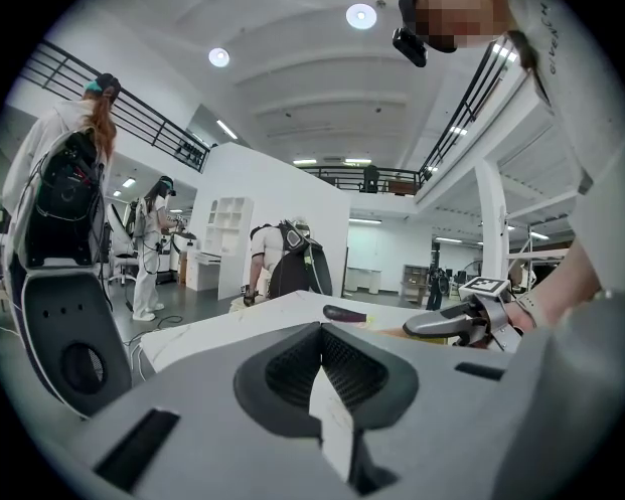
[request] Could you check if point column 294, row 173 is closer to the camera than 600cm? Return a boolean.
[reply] true
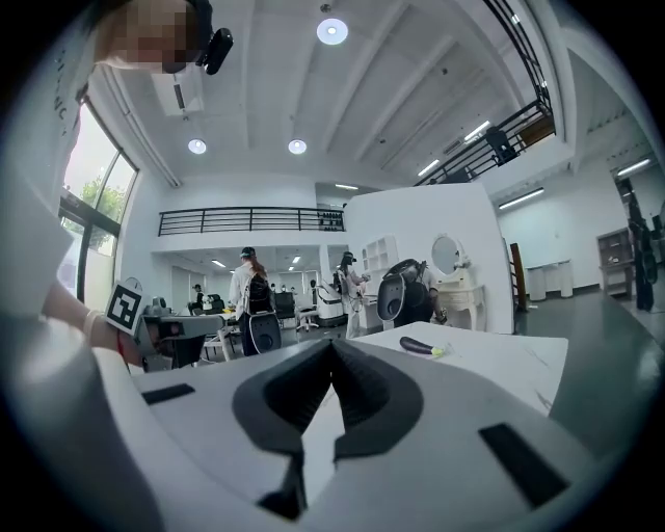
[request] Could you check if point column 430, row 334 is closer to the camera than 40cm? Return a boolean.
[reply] false
